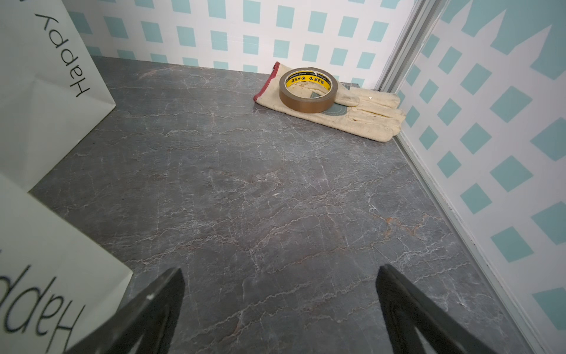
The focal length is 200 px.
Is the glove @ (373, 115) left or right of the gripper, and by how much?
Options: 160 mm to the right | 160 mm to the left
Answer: 160 mm to the right
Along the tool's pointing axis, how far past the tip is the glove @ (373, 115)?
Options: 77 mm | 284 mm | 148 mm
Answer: 284 mm
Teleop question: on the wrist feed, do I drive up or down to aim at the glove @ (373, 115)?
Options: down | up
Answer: up
